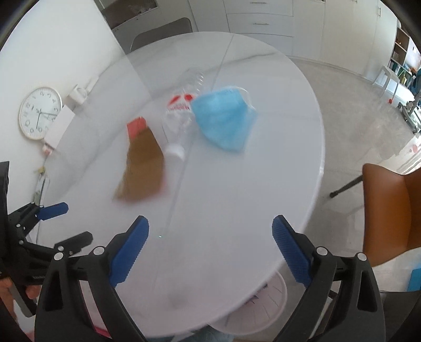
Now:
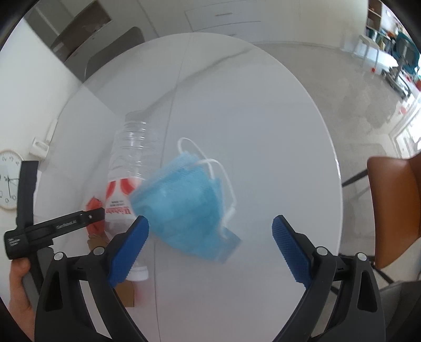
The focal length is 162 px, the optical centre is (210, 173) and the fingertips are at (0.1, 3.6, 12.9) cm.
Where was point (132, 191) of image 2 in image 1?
[191, 99]
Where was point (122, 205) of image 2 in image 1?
[184, 105]
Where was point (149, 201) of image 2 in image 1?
[205, 102]
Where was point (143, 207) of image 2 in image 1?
[200, 105]
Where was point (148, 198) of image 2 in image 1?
[205, 100]
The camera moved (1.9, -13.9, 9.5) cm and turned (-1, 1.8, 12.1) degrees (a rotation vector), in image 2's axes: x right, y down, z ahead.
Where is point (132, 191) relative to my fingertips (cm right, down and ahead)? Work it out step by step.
In image 1: (191, 99)
Lens distortion: too large to triangulate
Estimated depth ~ 15.7 cm
Right of the camera ~ -8.3 cm
Down from the camera ~ 1.9 cm
From the fingertips = (right, down, depth) - fingertips = (-8.3, 1.9, 15.7) - (0.1, 3.6, 12.9) = (-8.4, -1.7, 2.8) cm
Between the fingers? no
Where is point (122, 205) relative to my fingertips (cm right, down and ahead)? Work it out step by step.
In image 1: (184, 105)
Lens distortion: too large to triangulate
Estimated depth ~ 15.2 cm
Right of the camera ~ -9.4 cm
Down from the camera ~ 3.4 cm
From the fingertips = (right, down, depth) - fingertips = (-9.4, 3.4, 15.2) - (0.1, 3.6, 12.9) = (-9.5, -0.2, 2.3) cm
Between the fingers? no
